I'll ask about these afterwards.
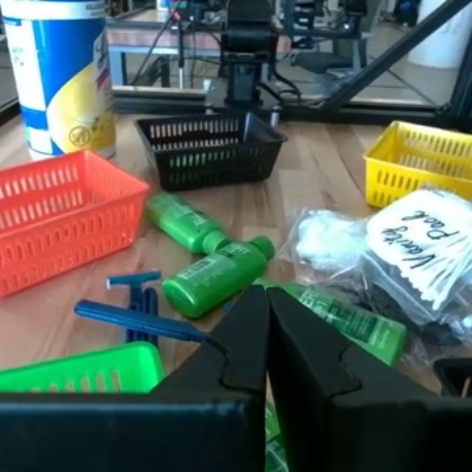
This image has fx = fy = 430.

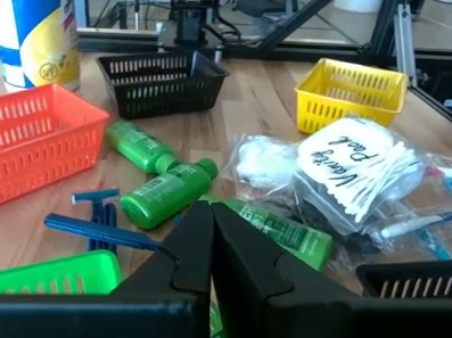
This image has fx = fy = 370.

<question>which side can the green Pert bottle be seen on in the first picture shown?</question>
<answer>right</answer>
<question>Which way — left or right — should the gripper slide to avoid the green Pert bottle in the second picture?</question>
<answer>left</answer>
